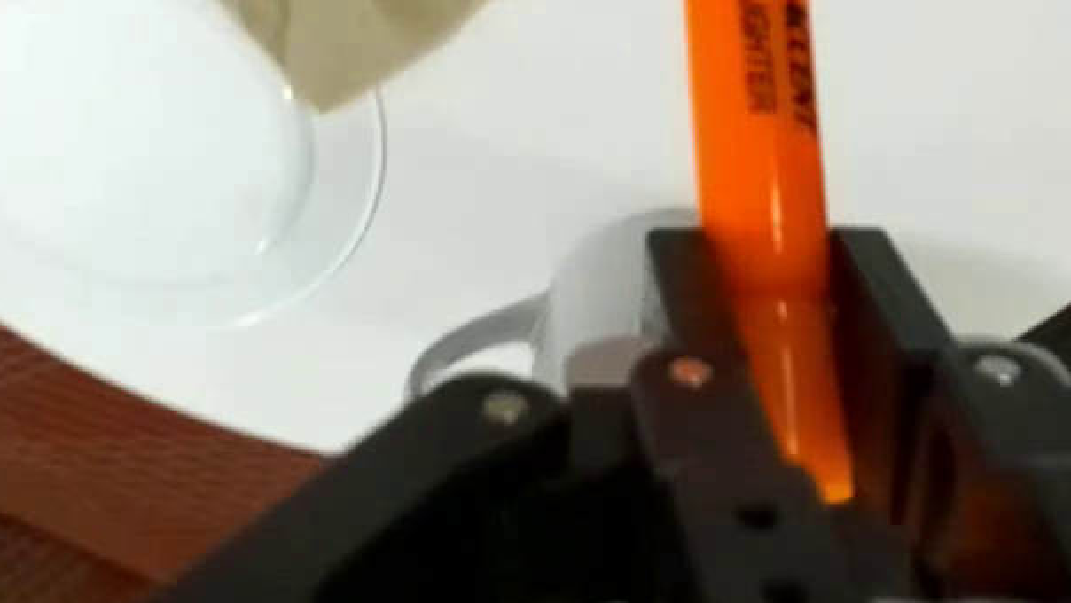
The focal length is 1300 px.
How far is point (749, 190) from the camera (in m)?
0.159
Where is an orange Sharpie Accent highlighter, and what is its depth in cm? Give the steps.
Location: (763, 66)
Edges: (690, 105), (815, 93)
Span in pixels = √((815 − 690)² + (105 − 93)²) = 126 px
Physical span ≈ 1.6 cm
Depth = focal length × physical span / span in pixels = 1300 × 1.6 / 126 = 16.5 cm
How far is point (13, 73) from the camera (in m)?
0.455
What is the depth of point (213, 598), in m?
0.094
